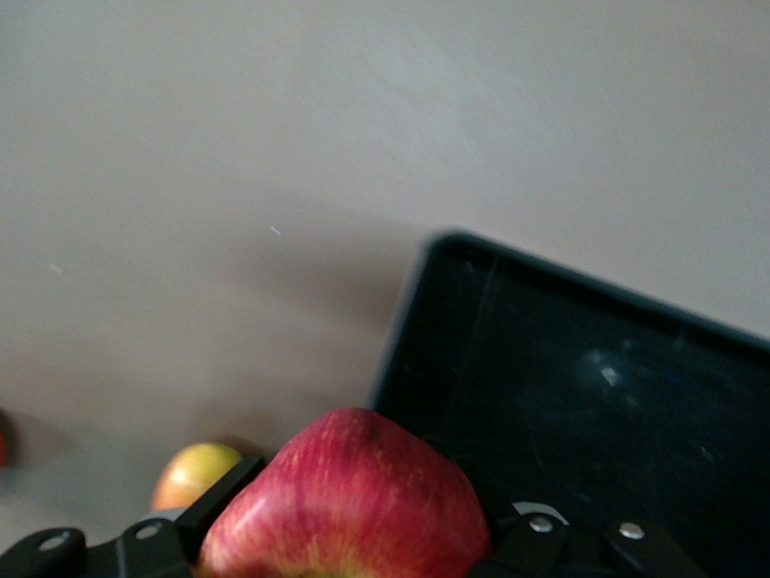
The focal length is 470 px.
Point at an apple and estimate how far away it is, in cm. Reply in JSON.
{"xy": [356, 499], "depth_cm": 10.4}
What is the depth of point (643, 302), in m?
0.28
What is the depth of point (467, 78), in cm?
26.1
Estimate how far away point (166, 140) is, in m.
0.28
